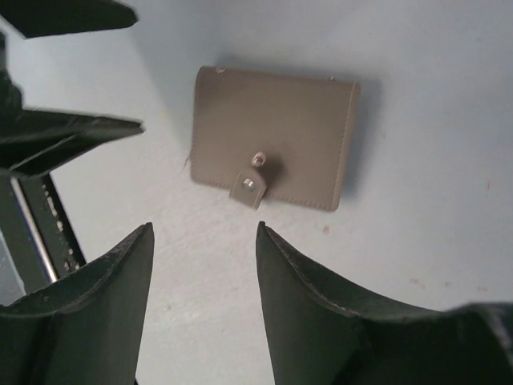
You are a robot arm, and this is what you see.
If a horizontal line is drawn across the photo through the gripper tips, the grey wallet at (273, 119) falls above it.
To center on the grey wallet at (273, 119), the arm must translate right.
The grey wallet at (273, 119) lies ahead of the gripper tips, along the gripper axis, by 86 millimeters.
